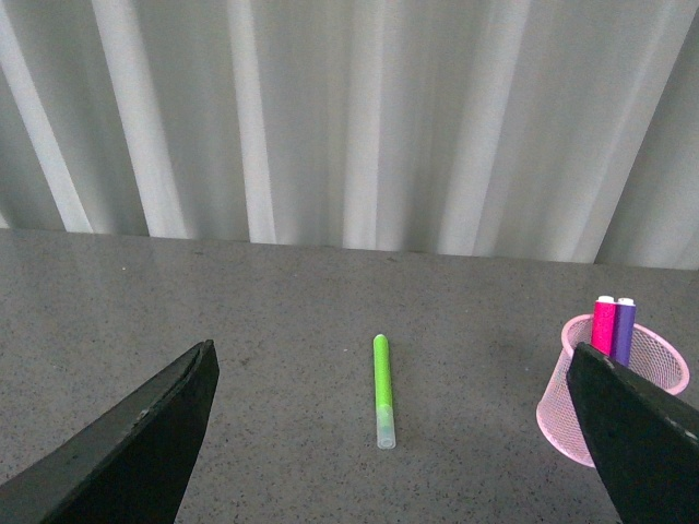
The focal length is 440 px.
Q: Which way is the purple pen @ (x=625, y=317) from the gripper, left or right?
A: right
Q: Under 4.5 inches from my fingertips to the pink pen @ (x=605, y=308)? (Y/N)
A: N
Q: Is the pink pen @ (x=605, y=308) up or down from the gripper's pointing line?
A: down
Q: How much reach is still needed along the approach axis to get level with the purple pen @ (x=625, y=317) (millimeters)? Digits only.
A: 164
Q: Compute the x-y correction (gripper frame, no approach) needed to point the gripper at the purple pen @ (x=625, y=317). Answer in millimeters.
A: right by 182, down by 109
